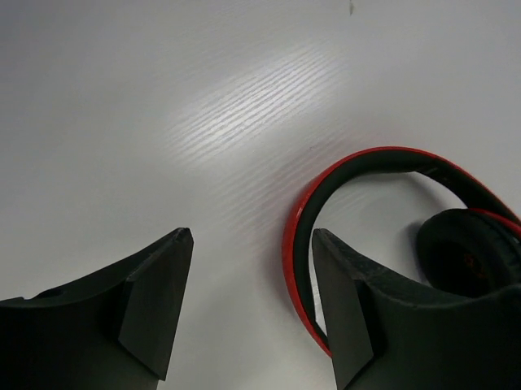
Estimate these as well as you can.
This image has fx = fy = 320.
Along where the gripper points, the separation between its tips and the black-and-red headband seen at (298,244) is 0.033 m.
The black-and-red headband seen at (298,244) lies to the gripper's right.
